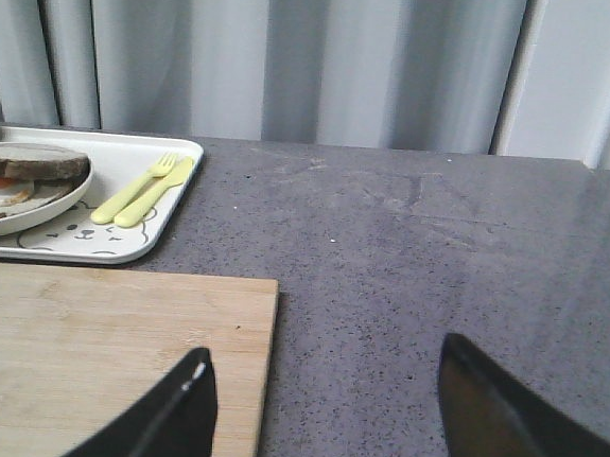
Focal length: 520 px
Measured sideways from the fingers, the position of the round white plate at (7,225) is 0.281 m left.
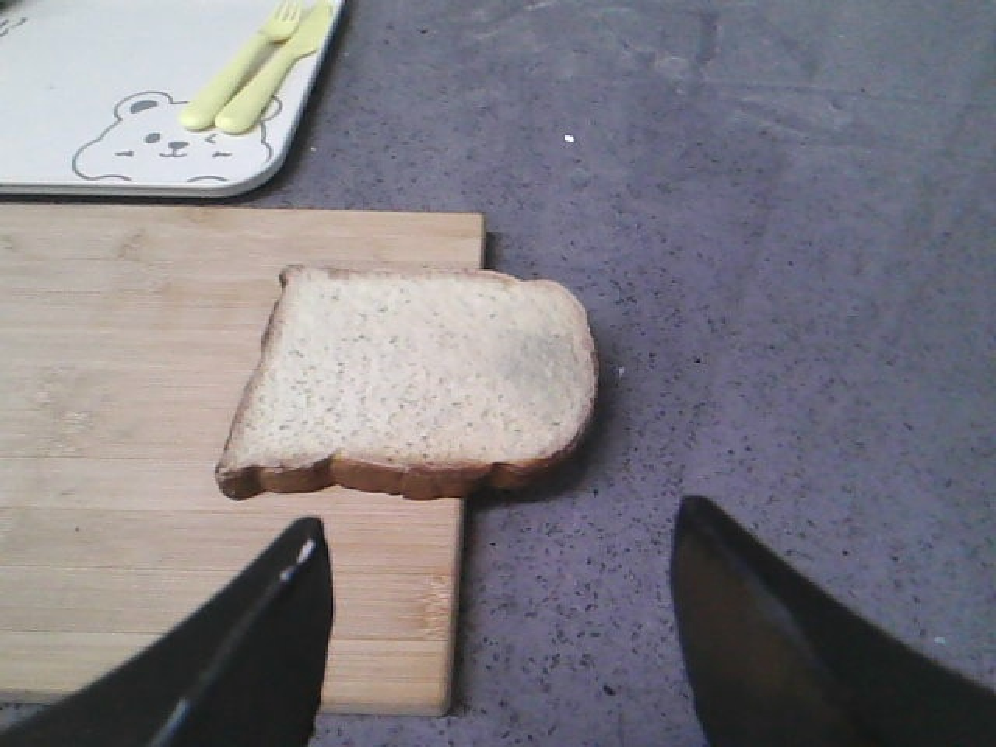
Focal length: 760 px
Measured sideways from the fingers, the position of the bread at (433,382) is 0.028 m left.
